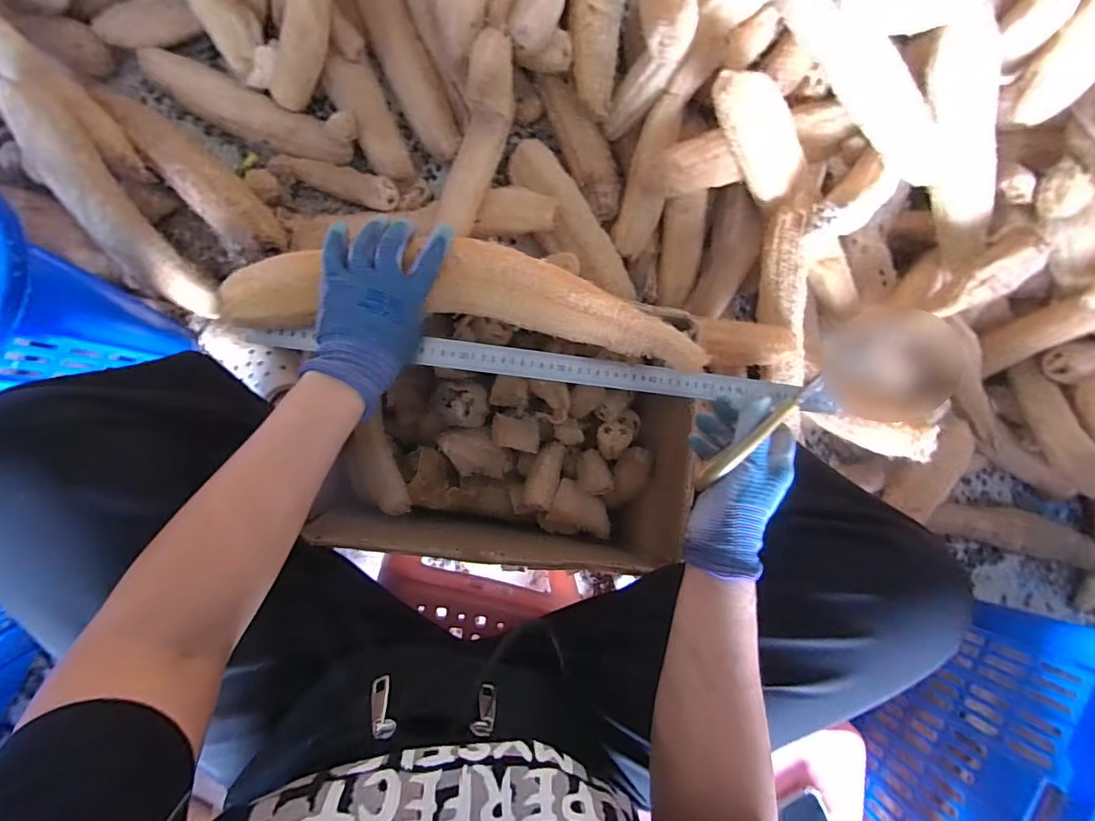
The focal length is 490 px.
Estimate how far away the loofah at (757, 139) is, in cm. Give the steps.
Opposite edges: (724, 69), (781, 198)
True size ≈ 18.3 cm
Size in the image = √((781 − 724)² + (198 − 69)²) = 141 px
Depth = focal length × true size / size in the image = 490 × 18.3 / 141 = 63.6 cm
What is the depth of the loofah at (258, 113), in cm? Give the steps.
Opposite edges: (140, 68), (354, 146)
True size ≈ 33.3 cm
Size in the image = √((354 − 140)² + (146 − 68)²) = 228 px
Depth = focal length × true size / size in the image = 490 × 33.3 / 228 = 71.6 cm
